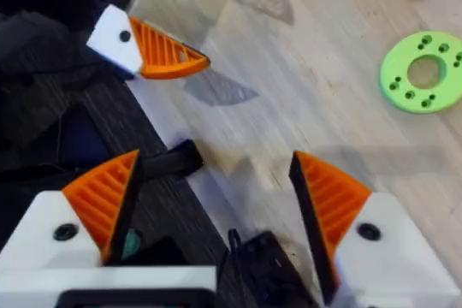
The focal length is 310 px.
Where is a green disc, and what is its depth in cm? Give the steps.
Pixel: (432, 44)
Edge pixels: (426, 32), (426, 112)
Apparent size = 112 - 32 = 80 px
Physical size: about 8.8 cm
Distance = focal length * physical size / apparent size = 310 * 8.8 / 80 = 34.1 cm
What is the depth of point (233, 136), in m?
0.437
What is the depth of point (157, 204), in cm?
140.2
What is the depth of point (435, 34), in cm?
33.9
